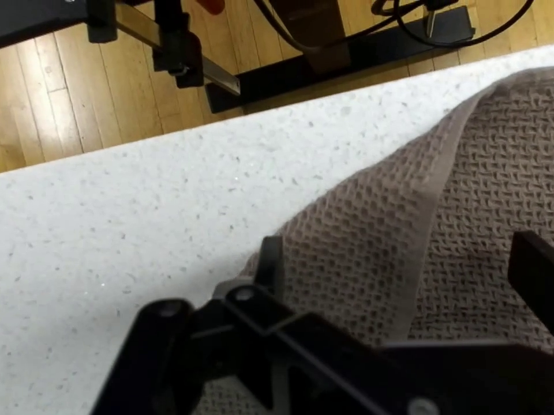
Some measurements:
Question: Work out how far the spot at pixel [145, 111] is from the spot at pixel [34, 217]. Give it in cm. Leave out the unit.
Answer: 98.3

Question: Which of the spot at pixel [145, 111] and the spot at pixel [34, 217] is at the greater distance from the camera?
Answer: spot at pixel [145, 111]

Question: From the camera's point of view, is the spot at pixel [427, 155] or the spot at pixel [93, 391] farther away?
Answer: spot at pixel [93, 391]

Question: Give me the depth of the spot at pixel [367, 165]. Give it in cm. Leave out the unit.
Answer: 18.3

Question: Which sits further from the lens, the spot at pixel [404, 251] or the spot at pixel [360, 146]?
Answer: spot at pixel [360, 146]

